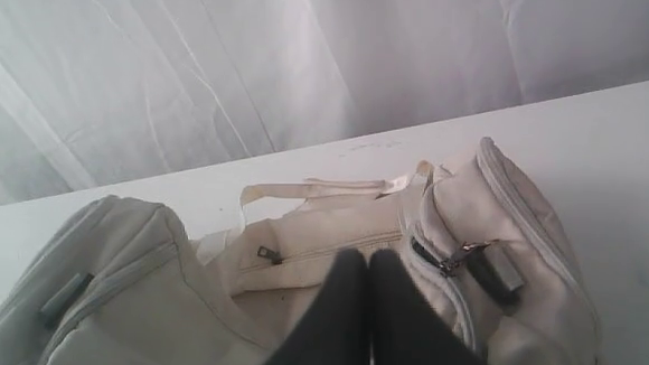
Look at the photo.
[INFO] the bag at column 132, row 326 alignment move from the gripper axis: Left 6.9 inches, then down 8.4 inches
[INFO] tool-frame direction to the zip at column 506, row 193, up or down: Down
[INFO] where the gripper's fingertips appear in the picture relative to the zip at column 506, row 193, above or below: Below
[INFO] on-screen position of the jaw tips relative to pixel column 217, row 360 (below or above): Above
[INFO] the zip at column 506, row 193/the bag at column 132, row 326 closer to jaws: The zip
